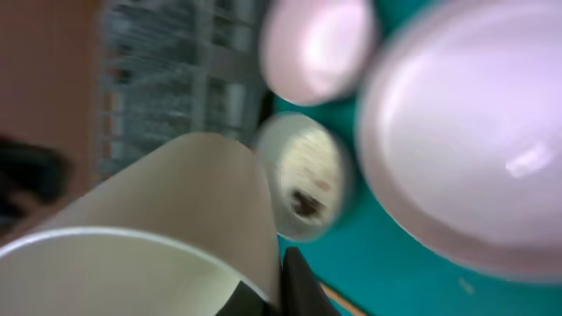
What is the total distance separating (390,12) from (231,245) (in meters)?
0.26

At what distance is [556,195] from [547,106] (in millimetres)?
54

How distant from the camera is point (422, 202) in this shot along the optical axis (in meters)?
0.23

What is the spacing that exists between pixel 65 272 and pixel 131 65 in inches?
26.05

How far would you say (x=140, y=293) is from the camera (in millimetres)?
108

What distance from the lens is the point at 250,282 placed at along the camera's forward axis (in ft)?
0.21

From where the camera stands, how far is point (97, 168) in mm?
664

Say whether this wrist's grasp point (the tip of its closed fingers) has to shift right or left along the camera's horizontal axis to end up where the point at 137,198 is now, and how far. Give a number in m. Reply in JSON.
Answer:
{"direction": "left", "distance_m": 0.035}

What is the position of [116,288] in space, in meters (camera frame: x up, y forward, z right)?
(-0.048, 0.102, -0.059)

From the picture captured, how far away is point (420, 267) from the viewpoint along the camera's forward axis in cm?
23.1

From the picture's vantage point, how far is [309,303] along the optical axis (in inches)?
2.31

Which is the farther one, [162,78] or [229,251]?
[162,78]

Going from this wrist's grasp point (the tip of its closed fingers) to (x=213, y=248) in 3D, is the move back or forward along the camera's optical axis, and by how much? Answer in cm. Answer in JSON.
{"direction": "back", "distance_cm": 3.1}

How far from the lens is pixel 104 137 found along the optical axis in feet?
2.16

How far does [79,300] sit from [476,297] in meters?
0.24

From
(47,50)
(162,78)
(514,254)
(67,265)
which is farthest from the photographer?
(47,50)

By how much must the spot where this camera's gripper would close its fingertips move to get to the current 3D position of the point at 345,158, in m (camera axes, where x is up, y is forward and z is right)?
(0.033, 0.151, 0.058)

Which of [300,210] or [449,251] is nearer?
[449,251]

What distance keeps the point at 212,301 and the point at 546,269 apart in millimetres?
190

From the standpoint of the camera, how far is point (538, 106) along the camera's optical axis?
0.18 metres

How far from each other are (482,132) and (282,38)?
201 mm

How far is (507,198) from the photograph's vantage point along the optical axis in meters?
0.19

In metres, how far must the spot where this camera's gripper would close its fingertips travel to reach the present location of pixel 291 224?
0.21

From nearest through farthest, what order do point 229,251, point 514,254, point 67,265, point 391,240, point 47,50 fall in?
point 229,251, point 67,265, point 514,254, point 391,240, point 47,50

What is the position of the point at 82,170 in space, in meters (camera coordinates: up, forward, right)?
(-0.038, 0.766, -0.532)

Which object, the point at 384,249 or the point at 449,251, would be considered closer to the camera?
the point at 449,251

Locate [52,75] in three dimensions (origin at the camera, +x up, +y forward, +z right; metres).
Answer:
(0.202, 0.695, -0.558)
